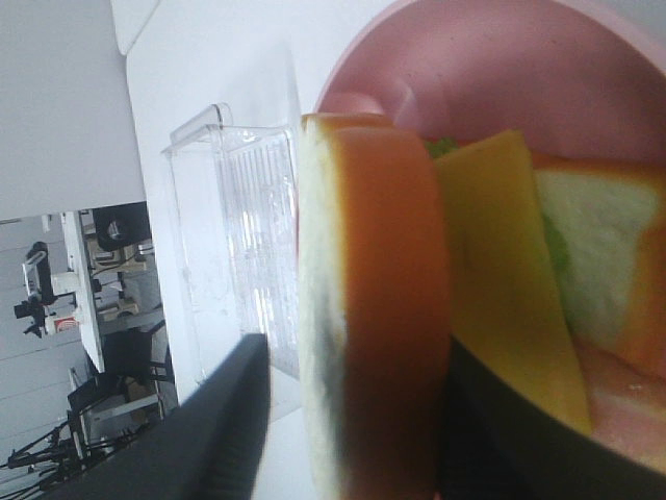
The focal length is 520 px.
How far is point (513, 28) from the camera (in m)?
0.157
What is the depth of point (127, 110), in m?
0.719
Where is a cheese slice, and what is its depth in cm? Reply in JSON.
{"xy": [507, 318], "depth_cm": 14.4}
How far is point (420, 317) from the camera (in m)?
0.091
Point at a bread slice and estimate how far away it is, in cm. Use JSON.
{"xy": [605, 205], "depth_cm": 12.8}
